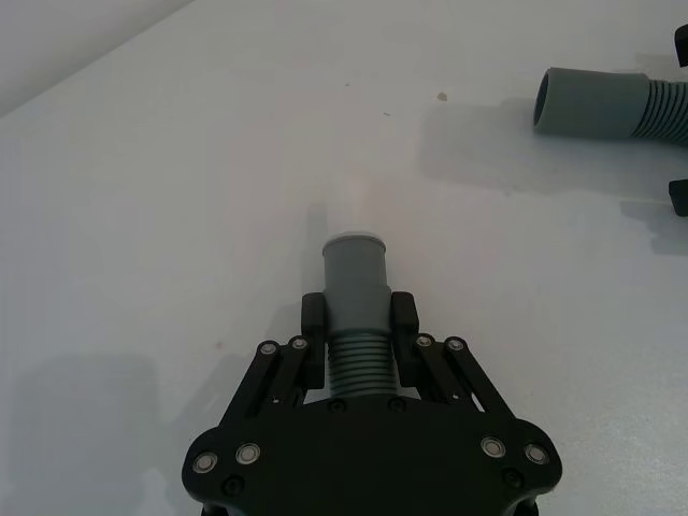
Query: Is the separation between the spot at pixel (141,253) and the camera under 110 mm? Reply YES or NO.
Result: NO
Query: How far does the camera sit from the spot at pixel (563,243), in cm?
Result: about 19.6 cm
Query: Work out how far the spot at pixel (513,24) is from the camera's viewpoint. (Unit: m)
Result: about 0.260 m
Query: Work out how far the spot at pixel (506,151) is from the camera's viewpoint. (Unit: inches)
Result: about 8.6 in
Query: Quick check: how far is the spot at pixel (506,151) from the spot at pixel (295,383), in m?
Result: about 0.160 m
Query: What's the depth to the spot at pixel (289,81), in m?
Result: about 0.235 m
